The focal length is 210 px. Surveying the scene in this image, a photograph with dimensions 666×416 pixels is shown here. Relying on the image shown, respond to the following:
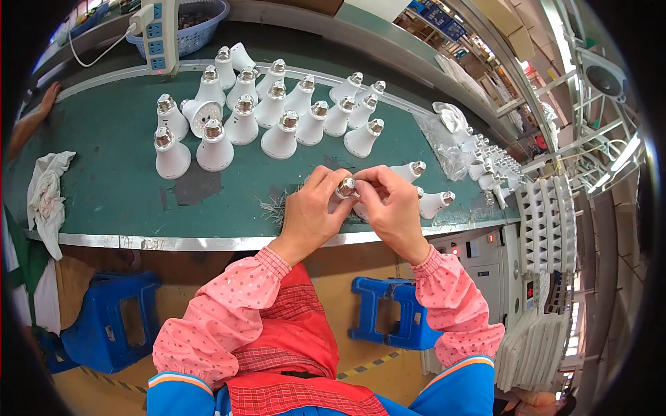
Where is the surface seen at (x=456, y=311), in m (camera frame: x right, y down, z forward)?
(0.195, 0.153, 0.257)

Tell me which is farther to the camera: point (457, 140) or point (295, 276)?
point (457, 140)

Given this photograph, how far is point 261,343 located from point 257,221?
21.9 cm

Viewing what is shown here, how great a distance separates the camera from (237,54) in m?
0.324

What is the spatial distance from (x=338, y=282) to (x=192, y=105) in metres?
1.212

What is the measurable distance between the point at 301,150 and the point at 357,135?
130 millimetres

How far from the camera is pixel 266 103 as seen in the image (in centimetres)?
34.2

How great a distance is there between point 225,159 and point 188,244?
14.8 cm

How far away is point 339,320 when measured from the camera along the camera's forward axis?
113.2 centimetres

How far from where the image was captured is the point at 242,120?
11.84 inches

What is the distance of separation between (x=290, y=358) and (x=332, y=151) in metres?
0.403

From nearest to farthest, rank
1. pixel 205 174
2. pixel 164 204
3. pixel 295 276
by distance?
pixel 164 204
pixel 205 174
pixel 295 276

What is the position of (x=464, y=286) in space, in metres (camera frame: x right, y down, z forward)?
(0.197, 0.108, 0.249)

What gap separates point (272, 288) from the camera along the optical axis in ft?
0.865

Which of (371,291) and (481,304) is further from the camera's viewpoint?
(371,291)

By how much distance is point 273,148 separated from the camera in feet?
1.132

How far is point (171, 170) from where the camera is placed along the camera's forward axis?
26.1cm

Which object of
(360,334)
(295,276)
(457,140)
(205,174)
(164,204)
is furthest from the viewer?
(360,334)

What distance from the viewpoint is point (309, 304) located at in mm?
461

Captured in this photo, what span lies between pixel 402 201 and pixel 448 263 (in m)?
0.129

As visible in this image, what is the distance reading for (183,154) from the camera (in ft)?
0.899

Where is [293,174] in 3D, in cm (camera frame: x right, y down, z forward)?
(-6.3, -6.7, 37.1)

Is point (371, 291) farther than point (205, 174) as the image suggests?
Yes
